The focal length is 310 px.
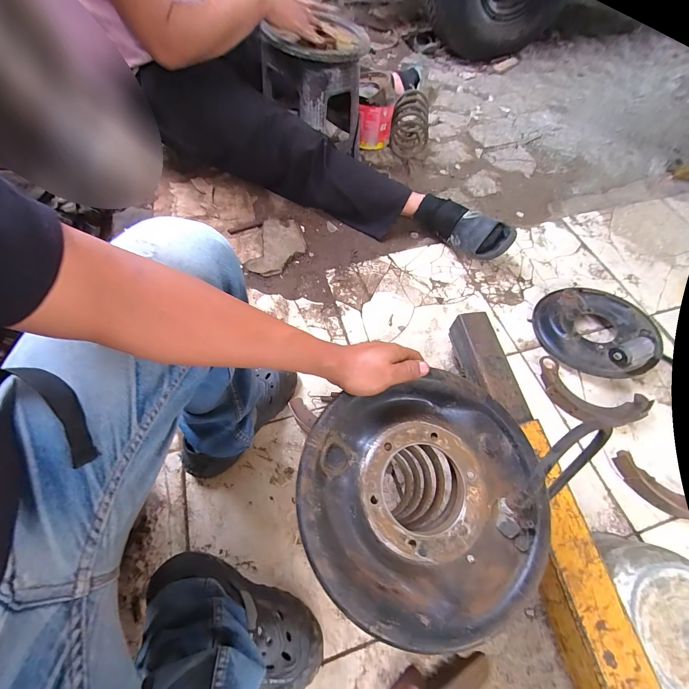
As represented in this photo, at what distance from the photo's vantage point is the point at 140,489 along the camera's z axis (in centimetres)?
33.2

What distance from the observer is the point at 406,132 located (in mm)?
1162

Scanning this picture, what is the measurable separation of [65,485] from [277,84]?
1090 mm

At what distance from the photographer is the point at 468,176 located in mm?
1097

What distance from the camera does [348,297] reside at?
85.3 centimetres

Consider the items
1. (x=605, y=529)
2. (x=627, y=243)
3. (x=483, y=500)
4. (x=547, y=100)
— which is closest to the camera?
(x=483, y=500)

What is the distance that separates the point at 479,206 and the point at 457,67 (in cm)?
86.6

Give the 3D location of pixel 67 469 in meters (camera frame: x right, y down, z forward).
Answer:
(-0.245, 0.110, 0.275)

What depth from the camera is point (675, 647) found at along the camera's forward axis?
413mm

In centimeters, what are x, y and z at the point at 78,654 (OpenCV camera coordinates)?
(-20.0, 23.2, 23.3)

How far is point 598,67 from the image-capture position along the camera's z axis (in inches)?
55.71

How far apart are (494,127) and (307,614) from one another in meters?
1.662

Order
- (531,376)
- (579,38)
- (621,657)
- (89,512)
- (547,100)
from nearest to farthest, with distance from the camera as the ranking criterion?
(89,512)
(621,657)
(531,376)
(547,100)
(579,38)

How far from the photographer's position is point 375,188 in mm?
877

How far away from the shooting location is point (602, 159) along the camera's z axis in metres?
1.108

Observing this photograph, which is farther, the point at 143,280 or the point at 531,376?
the point at 531,376

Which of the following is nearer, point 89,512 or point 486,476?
point 89,512

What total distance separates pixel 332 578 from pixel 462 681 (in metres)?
0.284

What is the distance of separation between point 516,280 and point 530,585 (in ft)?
2.516

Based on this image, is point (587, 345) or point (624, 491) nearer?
point (624, 491)

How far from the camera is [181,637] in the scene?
0.378 metres

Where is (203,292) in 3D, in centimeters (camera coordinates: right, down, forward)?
(-12.4, -4.6, 27.4)

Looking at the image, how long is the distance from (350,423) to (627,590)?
0.480 meters
